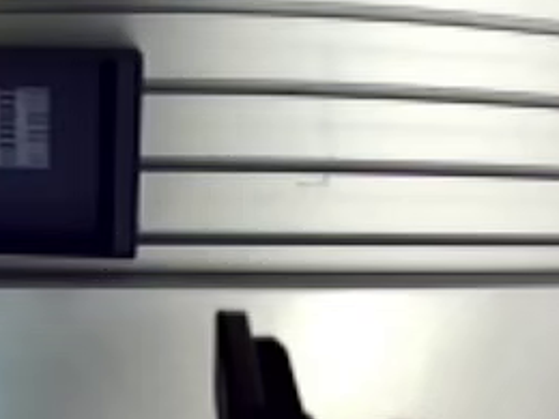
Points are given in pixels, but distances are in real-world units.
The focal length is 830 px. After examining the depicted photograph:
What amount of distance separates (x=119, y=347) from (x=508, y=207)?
0.932ft

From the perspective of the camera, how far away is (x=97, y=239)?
50.9cm

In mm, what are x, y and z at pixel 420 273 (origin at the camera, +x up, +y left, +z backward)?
(-44, -98, -568)

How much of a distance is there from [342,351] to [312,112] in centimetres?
16.7

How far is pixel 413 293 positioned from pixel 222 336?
421 millimetres

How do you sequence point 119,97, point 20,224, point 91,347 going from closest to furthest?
point 119,97
point 20,224
point 91,347

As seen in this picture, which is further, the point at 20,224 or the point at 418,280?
the point at 418,280

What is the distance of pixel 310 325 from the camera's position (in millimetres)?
556

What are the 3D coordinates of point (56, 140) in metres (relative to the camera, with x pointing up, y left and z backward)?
(0.043, 0.135, -0.491)

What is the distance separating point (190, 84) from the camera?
0.504 metres

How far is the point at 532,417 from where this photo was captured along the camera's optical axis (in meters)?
0.613

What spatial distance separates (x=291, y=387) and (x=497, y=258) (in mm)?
459

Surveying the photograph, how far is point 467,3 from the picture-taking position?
50.8 cm

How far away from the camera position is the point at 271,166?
1.739 feet

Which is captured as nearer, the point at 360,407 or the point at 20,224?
the point at 20,224

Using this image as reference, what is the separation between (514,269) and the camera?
579 mm

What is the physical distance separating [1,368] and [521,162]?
1.258 ft

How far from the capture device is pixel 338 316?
556 millimetres

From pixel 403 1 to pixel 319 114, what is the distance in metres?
0.090

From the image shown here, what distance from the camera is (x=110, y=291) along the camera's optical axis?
0.527 metres

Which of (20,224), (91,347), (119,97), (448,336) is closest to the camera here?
(119,97)

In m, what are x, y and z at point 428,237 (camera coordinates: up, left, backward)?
(-0.019, -0.103, -0.561)

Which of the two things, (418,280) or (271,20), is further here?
(418,280)
